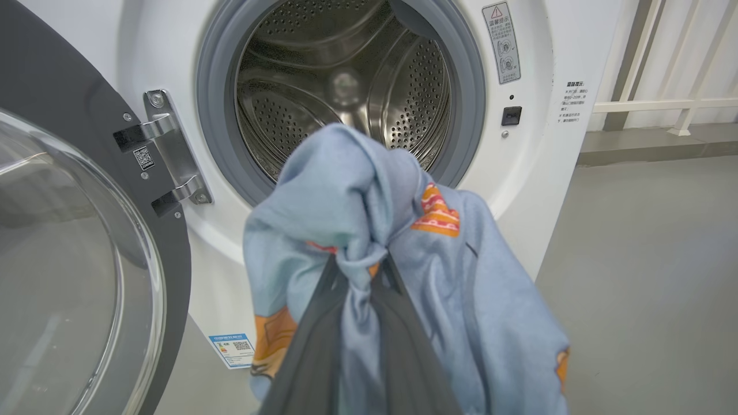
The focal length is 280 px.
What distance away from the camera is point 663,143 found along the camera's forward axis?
48.53 inches

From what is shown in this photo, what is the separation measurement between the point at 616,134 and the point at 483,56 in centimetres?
150.9

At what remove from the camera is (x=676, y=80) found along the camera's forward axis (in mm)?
1162

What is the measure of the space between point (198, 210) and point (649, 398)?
76.9 centimetres

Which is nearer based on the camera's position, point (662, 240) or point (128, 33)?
point (128, 33)

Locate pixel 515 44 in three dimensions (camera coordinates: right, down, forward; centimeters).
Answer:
(15.5, -16.8, 29.6)

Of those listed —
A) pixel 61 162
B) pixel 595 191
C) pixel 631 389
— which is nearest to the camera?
pixel 61 162

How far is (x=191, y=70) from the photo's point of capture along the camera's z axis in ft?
0.920

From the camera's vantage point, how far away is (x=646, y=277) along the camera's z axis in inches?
26.59

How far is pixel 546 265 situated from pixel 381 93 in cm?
60.5

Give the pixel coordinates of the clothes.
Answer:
[460,277]

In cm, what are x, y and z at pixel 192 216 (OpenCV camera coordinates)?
(-22.6, 1.8, 36.2)

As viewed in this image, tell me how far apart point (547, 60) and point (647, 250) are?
0.788 meters

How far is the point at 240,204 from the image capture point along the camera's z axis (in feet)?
1.204

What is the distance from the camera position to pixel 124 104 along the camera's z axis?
0.247 meters

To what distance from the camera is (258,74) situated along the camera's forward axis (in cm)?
59.3

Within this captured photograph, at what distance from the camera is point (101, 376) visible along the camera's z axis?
0.708 ft

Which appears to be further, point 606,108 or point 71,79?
point 606,108
